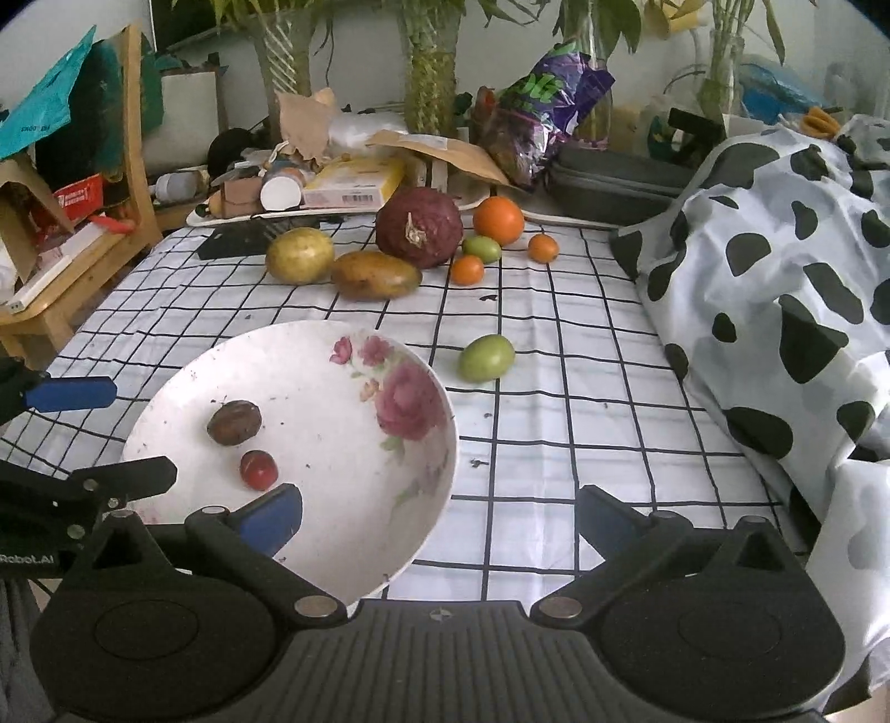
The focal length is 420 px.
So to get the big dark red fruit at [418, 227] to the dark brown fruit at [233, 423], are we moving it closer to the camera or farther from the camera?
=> Closer.
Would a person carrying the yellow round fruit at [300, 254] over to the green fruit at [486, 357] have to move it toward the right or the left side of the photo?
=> Right.
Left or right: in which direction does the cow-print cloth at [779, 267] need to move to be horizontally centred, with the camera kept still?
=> Left.
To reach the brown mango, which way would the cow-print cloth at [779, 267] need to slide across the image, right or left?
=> Left.
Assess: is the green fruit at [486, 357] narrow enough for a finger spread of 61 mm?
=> Yep.
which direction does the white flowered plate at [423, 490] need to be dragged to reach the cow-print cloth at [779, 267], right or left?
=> Right.
